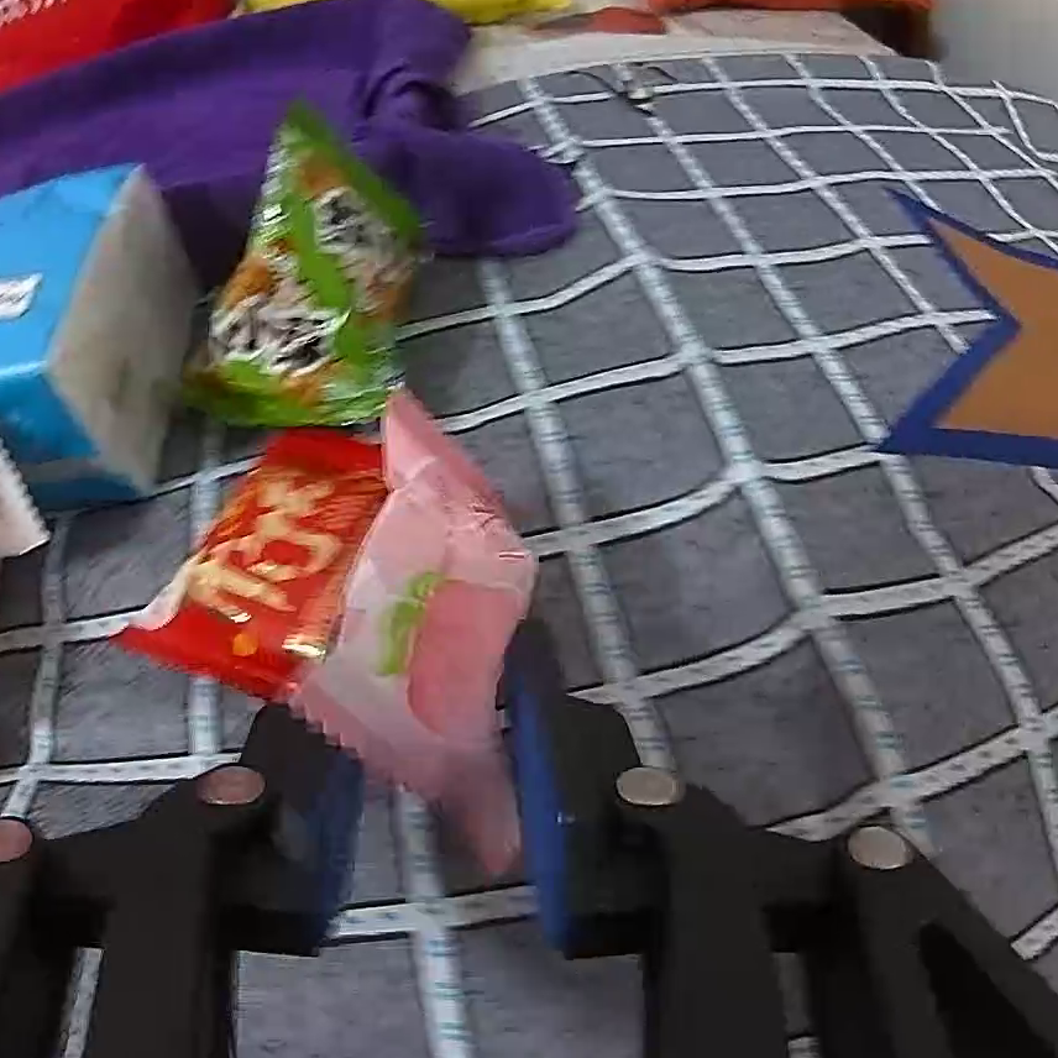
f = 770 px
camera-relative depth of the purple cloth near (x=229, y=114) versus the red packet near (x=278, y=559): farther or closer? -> Farther
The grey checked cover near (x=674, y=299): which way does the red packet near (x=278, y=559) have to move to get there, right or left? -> Right
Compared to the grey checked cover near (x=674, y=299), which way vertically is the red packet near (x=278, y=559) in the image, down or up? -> Down
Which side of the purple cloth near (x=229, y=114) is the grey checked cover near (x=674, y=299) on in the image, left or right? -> Right
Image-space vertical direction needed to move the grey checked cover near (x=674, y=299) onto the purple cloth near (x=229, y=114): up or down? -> Up
